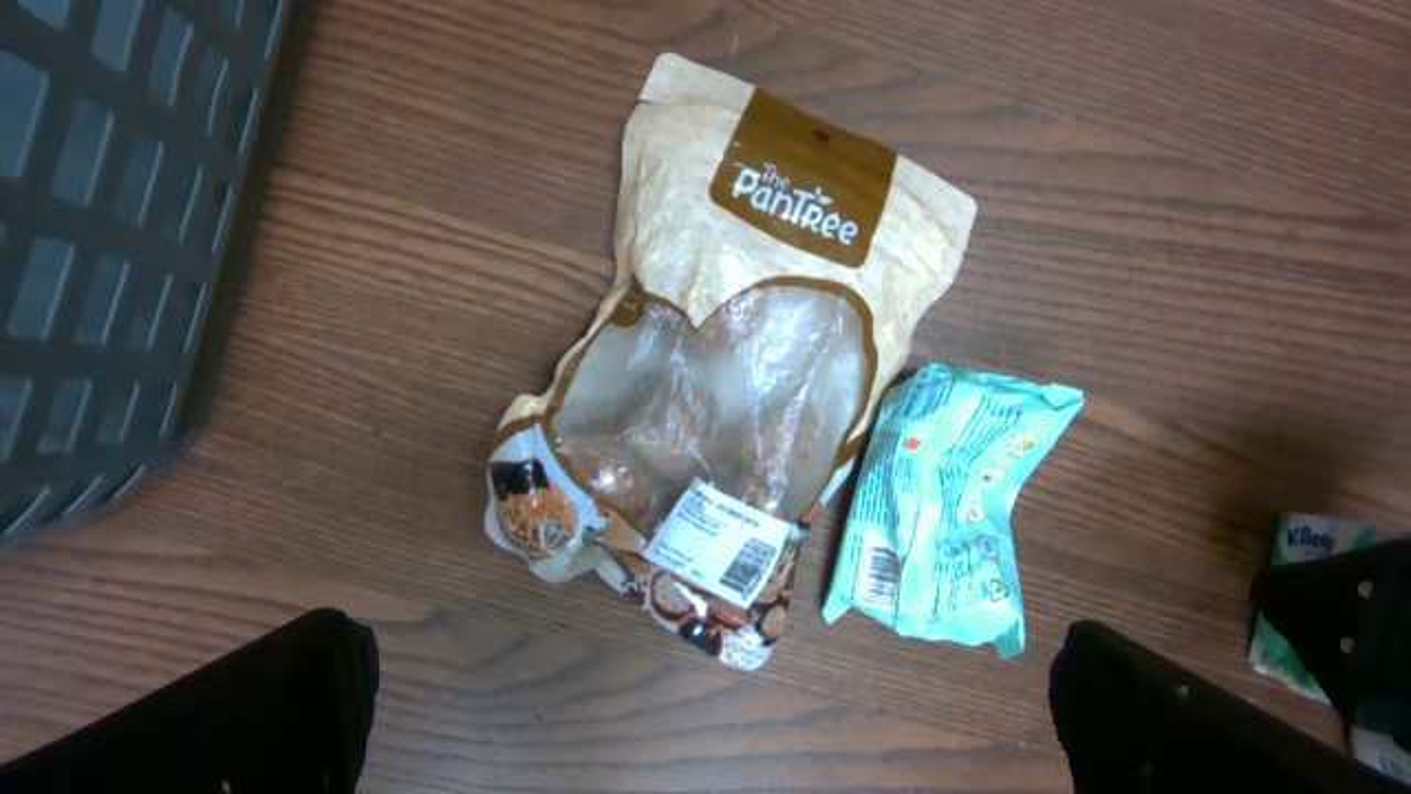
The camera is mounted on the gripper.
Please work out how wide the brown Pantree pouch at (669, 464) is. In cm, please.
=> 11.9
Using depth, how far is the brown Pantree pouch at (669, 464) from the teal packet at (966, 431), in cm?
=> 12.0
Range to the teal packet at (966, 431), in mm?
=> 287
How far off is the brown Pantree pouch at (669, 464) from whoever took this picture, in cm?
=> 27.6
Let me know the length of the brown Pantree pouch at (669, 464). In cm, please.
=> 21.1
